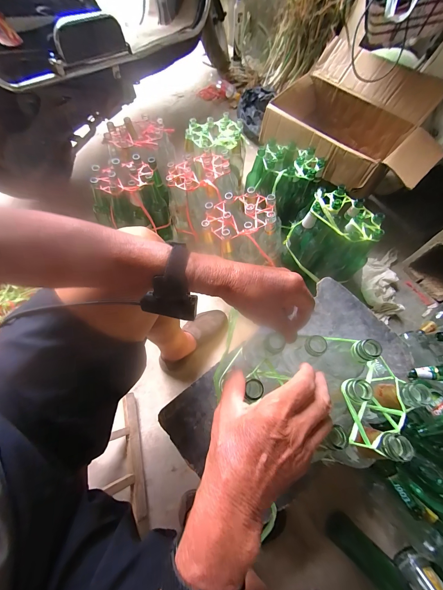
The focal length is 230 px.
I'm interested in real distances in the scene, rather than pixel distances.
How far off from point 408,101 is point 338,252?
1.997ft

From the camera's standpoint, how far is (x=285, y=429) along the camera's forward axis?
212 mm

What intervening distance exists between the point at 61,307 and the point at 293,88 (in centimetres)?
112.5

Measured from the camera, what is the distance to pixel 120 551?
29.0 cm

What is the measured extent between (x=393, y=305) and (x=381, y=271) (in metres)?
0.150

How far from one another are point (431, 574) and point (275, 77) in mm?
2080

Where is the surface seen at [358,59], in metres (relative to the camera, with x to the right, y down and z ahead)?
(0.492, -0.847, 0.864)

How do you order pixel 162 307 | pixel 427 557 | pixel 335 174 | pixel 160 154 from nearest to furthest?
1. pixel 162 307
2. pixel 427 557
3. pixel 335 174
4. pixel 160 154

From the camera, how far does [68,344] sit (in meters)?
0.318

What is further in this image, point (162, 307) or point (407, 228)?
point (407, 228)

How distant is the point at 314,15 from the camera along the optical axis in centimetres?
108.8

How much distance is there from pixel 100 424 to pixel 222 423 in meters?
0.244

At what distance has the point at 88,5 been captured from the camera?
0.768 metres

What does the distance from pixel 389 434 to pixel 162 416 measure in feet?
1.348

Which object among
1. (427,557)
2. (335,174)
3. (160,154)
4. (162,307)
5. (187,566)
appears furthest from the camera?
(160,154)

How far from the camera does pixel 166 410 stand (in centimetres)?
50.8

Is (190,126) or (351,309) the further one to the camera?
(190,126)

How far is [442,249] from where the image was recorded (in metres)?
0.775

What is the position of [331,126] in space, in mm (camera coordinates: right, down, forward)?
(471, -729, 1031)

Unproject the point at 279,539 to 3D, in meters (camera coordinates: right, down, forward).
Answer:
(0.146, 0.617, 0.581)

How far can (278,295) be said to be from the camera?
0.899 feet

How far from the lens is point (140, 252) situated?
0.796 ft

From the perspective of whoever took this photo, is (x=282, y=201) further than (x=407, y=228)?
No
